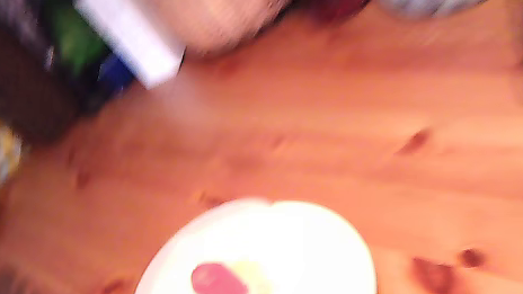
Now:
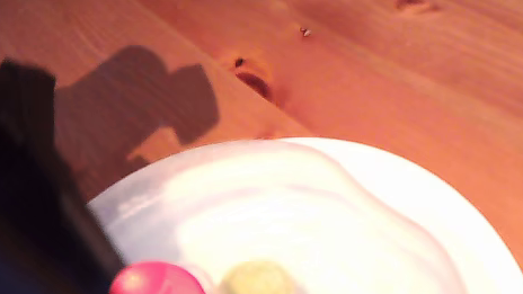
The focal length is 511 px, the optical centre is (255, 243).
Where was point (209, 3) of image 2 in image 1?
[175, 175]
